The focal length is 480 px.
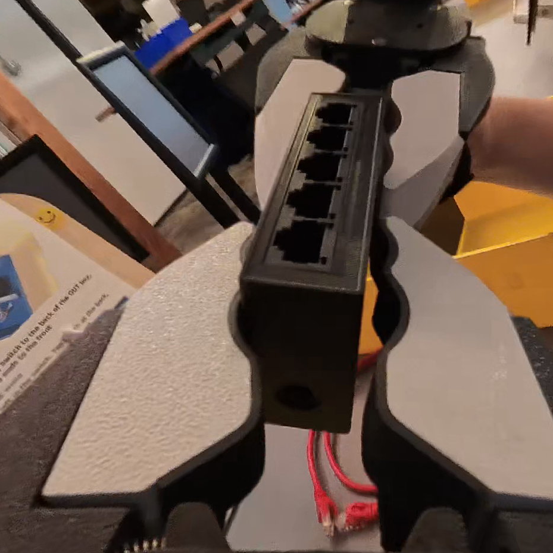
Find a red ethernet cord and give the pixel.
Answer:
[360,513]

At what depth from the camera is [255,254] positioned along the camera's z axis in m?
0.090

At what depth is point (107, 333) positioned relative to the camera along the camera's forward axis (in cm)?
9.1

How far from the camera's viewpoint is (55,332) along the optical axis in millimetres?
425

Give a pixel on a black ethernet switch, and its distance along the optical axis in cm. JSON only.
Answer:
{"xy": [311, 267], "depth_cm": 8.6}

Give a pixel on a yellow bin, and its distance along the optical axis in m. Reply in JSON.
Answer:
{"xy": [530, 261], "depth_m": 0.324}

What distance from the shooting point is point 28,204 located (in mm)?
473
